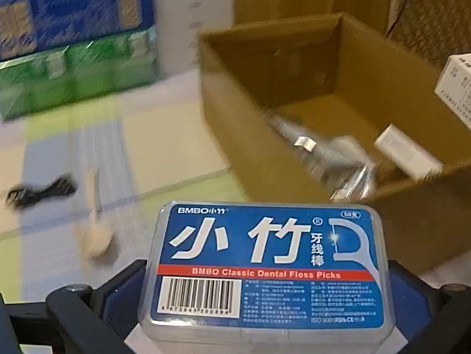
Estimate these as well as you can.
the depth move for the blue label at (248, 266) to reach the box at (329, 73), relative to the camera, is farther
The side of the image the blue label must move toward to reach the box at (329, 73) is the right.
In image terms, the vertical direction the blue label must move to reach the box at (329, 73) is up.
